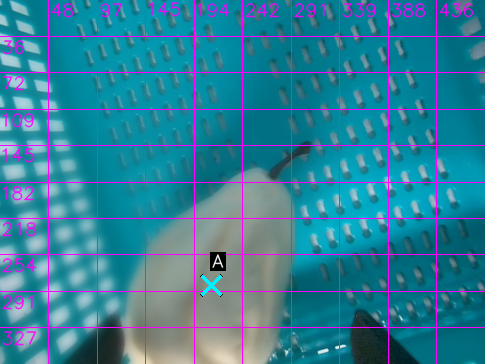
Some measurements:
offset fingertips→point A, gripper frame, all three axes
0.6 centimetres left, 0.8 centimetres up and 0.9 centimetres forward in the hand's frame.
